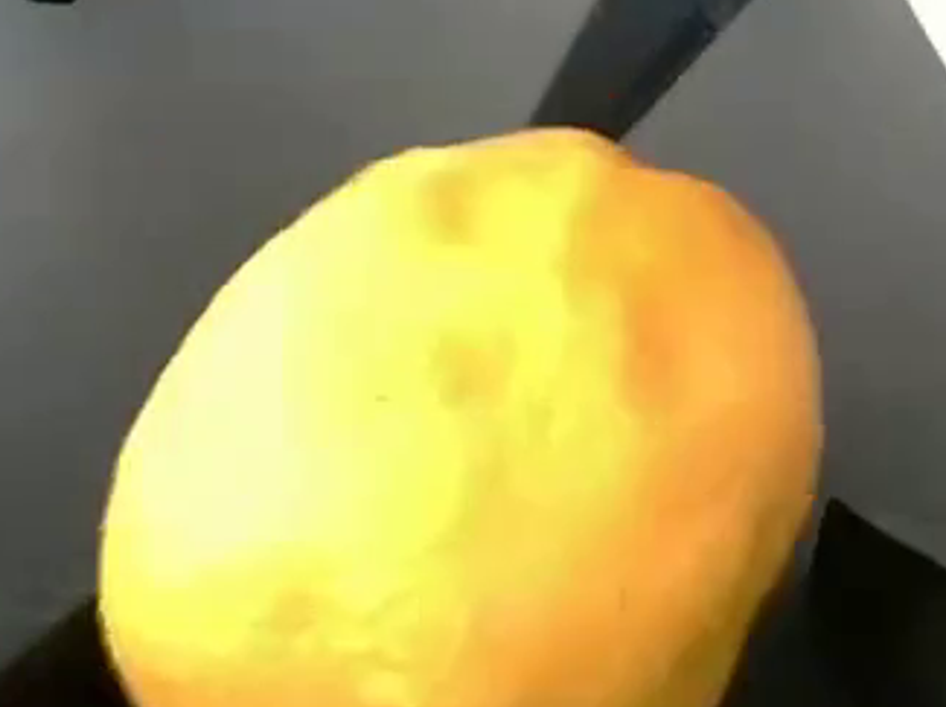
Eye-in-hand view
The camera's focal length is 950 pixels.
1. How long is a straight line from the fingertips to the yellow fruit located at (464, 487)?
4.4 cm.
